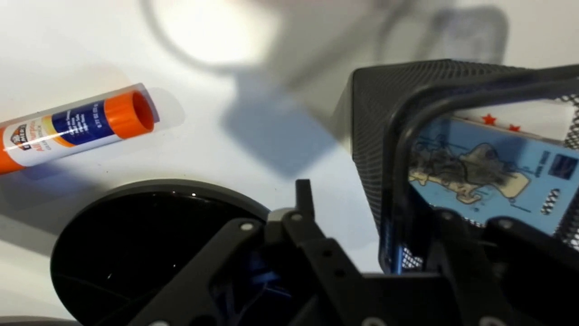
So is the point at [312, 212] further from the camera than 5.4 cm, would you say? yes
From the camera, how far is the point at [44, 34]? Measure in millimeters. roughly 192 mm
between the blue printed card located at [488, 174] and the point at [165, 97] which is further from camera the point at [165, 97]
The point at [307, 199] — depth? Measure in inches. roughly 5.6 in
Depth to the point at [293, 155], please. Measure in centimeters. roughly 24.5 cm
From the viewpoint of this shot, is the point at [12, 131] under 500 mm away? yes
